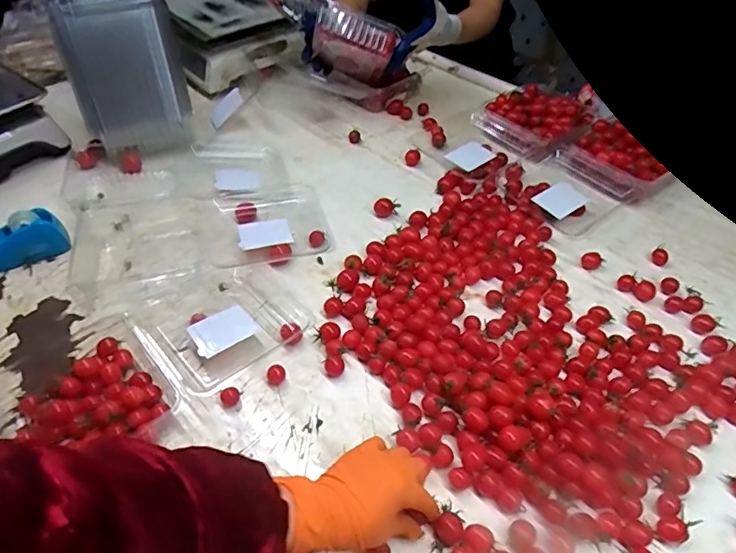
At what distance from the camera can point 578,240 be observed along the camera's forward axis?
779mm

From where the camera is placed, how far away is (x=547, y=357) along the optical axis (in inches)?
24.80

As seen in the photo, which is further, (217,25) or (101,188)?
(217,25)

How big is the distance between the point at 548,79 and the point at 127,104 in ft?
3.822

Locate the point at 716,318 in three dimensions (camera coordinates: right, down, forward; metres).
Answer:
(0.448, 0.055, 0.679)

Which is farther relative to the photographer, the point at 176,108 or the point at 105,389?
the point at 176,108

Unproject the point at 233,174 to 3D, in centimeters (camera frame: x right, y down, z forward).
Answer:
(-22.4, -16.9, 85.6)

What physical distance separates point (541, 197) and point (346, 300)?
36.9cm

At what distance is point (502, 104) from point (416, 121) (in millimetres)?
163

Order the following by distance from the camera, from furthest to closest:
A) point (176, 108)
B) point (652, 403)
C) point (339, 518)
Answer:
point (176, 108) > point (652, 403) > point (339, 518)

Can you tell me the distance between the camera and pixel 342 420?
0.580 meters

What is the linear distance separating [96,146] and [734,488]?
3.202 ft

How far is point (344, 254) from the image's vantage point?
751 mm

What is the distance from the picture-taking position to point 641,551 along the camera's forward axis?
490 mm

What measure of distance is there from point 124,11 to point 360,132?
0.421 meters

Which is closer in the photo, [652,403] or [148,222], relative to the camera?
[652,403]

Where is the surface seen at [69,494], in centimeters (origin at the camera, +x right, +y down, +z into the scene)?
(-16.2, 11.8, 27.2)

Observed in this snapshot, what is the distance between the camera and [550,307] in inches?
27.32

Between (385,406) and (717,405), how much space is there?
37.6cm

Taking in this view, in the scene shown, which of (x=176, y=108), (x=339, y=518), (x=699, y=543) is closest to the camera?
(x=339, y=518)

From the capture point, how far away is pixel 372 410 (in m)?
0.593

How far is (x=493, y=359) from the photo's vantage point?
0.626 meters

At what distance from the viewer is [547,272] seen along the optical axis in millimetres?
734
